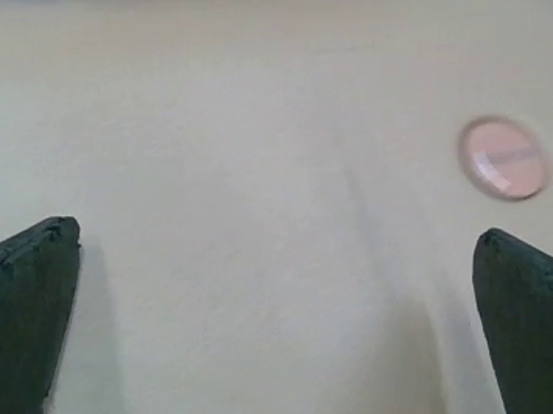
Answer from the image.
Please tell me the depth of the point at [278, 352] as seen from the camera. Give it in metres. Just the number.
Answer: 0.154
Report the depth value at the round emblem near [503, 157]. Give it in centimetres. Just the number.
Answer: 19.0
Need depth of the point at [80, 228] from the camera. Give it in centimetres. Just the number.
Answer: 15.7
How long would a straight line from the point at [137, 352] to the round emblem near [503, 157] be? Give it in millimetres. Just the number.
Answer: 113
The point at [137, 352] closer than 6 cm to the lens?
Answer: No
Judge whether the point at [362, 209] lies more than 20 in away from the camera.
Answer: No
